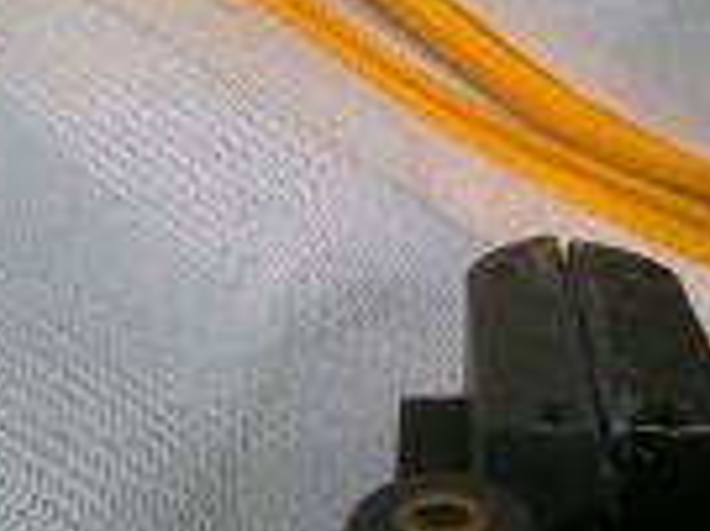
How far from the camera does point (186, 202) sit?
11.0cm

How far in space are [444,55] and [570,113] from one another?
0.01m

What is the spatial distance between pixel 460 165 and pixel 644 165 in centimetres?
2.2

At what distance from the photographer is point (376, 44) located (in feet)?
0.41

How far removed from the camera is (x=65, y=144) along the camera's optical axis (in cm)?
10.9

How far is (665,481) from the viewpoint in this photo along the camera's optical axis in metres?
0.07

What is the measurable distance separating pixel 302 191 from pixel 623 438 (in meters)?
0.05

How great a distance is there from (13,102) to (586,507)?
0.07 meters

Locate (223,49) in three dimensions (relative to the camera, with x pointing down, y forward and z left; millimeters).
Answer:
(-22, 120, 13)

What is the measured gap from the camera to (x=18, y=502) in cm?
9.2

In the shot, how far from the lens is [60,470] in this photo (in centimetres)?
9.5

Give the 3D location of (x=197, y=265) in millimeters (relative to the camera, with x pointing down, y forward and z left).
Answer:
(0, 107, 14)

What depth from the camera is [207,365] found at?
0.338 feet

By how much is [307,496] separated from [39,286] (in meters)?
0.03

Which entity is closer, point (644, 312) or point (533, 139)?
point (644, 312)

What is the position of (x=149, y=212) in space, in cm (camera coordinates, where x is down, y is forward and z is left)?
(-0.5, 10.9, 1.9)

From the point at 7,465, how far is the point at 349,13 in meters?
0.06

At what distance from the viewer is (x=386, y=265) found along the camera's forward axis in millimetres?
114

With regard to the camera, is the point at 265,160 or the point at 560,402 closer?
the point at 560,402

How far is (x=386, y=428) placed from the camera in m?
0.10
